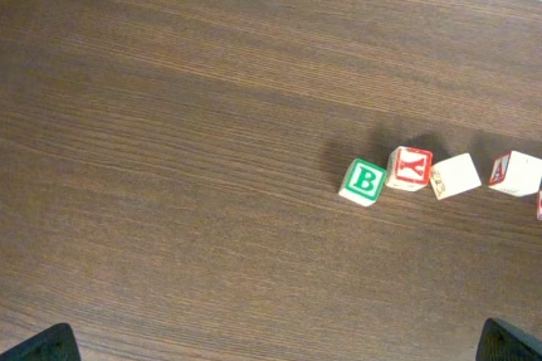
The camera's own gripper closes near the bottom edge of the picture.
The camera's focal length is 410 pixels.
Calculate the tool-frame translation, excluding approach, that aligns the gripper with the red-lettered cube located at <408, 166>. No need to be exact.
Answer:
Right 4in; down 2in.
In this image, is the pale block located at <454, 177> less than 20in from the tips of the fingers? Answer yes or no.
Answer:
Yes.
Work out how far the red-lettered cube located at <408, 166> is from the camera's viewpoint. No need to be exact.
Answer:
Approx. 14in.
